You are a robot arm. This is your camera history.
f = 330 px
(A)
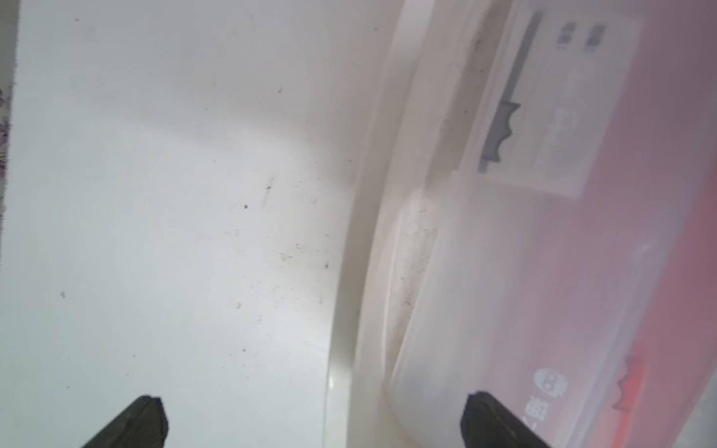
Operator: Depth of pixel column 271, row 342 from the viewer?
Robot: 19.5 cm
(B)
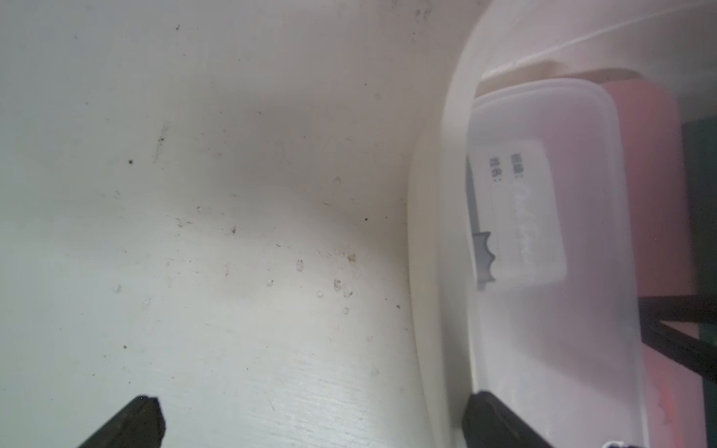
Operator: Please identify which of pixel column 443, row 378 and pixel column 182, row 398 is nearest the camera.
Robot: pixel column 443, row 378
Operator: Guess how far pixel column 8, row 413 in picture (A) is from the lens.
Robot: 22.3 cm
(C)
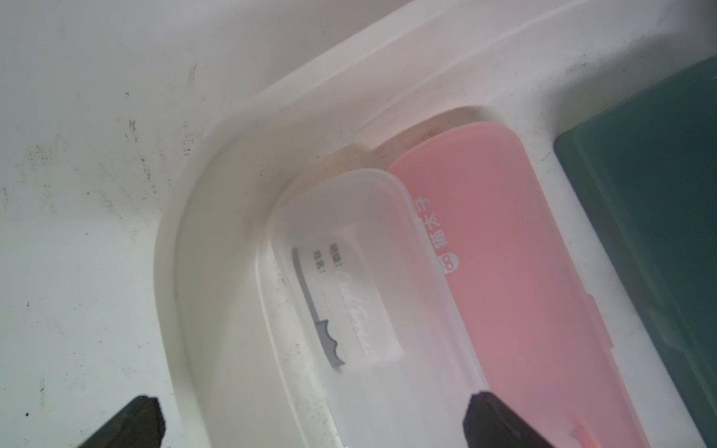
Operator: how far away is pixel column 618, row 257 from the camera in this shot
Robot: 18.1 cm
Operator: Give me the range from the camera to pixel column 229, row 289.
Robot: 18.5 cm
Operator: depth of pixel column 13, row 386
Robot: 18.0 cm
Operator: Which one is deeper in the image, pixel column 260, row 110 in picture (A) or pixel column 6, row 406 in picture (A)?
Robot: pixel column 6, row 406 in picture (A)
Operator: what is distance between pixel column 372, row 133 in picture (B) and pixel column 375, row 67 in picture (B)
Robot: 3.1 cm
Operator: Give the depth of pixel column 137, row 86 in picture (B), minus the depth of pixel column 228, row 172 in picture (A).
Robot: -4.1 cm
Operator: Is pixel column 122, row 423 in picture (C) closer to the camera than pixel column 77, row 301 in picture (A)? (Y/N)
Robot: Y
